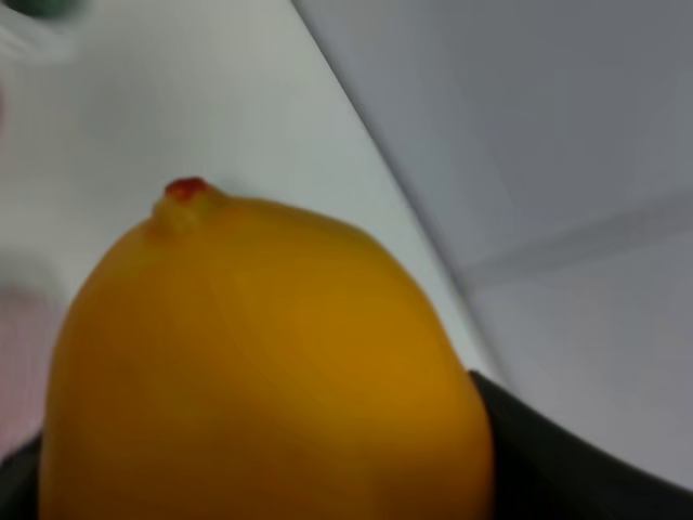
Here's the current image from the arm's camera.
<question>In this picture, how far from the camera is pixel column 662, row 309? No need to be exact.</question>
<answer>Roughly 18 inches.</answer>
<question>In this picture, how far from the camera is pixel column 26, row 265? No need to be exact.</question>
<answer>Roughly 15 inches.</answer>
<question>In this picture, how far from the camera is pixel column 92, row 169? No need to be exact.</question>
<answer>Roughly 16 inches.</answer>
